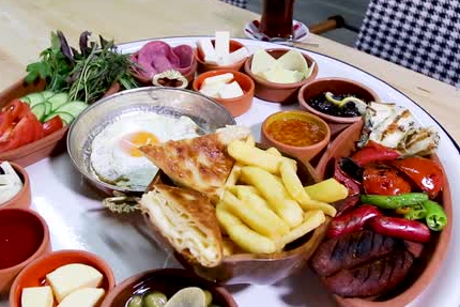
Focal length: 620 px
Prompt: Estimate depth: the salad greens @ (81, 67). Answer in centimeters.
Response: I'd say 80.0 centimeters.

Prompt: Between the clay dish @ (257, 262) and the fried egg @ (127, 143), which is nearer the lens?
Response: The clay dish.

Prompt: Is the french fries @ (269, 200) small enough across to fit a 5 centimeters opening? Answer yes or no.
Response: No

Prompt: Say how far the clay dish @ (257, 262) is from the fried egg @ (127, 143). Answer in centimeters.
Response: They're about 26.3 centimeters apart.

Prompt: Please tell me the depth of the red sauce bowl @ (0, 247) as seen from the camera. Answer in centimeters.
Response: Estimated at 57.8 centimeters.

